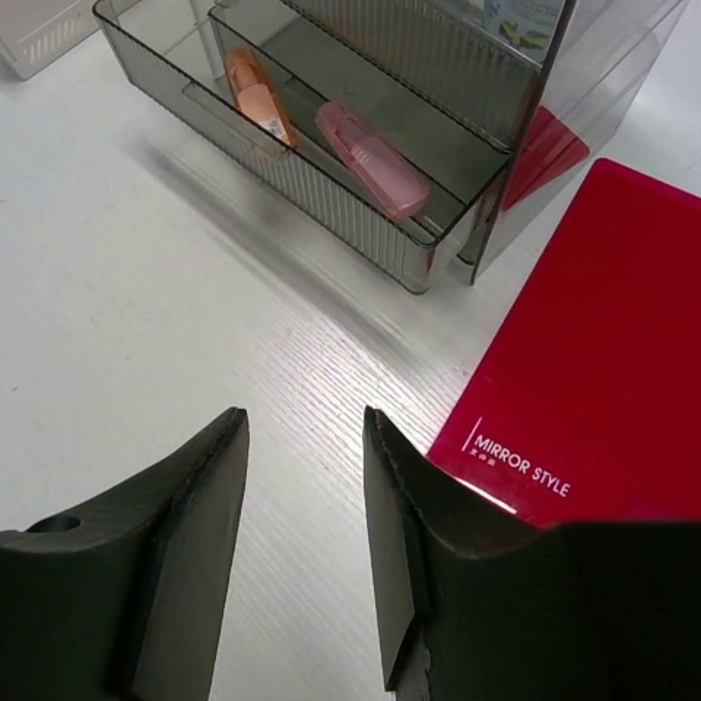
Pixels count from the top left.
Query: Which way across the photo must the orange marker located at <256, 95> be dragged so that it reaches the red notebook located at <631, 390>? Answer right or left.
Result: right
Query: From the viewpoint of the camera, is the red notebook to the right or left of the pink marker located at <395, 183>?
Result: right
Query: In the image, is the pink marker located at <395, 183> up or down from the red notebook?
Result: up
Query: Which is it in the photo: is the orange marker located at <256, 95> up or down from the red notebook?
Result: up
